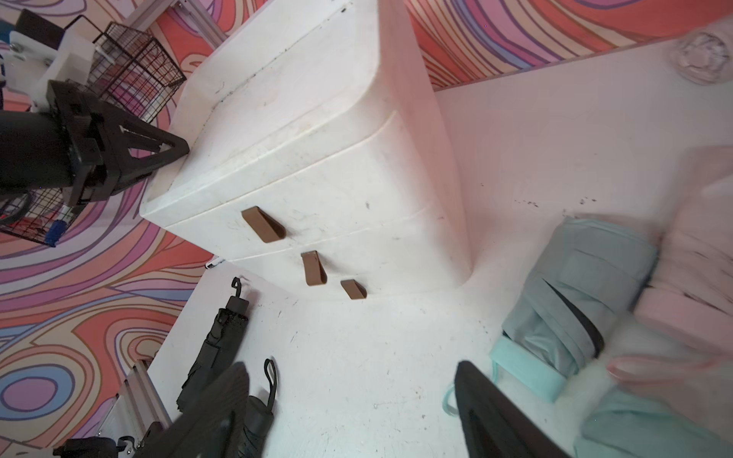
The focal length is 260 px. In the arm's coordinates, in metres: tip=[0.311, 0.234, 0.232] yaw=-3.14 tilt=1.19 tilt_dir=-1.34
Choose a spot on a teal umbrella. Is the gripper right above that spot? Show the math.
Teal umbrella: at (575, 285)
Going straight down, the gripper lands at: (467, 418)
Error right in the image ≈ 0.118 m
Error up in the image ≈ 0.085 m
Image right, in the arm's axes = (cos(yaw), sin(yaw)) = (cos(-3.14), sin(-3.14)) = (-1.000, -0.002)
Image up, in the arm's axes = (-sin(yaw), cos(yaw)) = (0.002, -1.000)
Move = error right × image right + error up × image up = 0.118 × (-1.000, -0.002) + 0.085 × (0.002, -1.000) = (-0.118, -0.085) m
Target = tip + move = (0.311, 0.234) + (-0.118, -0.085) = (0.193, 0.149) m
Length of the move = √((-0.118)² + (-0.085)²) = 0.145 m
Lined up (within 0.02 m)? 0.145 ≥ 0.02, so no
